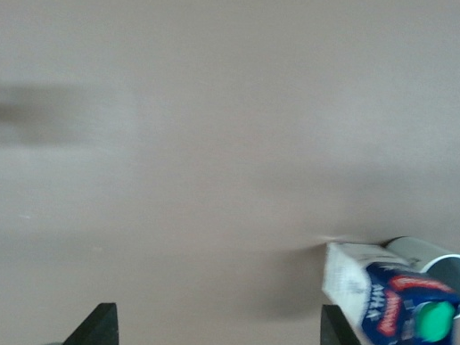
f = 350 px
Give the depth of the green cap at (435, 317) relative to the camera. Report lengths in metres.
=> 0.298 metres from the camera.
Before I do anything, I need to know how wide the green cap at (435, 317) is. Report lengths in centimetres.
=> 3.1 centimetres wide.
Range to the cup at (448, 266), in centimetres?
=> It's 45.6 centimetres away.
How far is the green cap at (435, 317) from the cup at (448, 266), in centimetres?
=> Best guess: 19.1 centimetres.
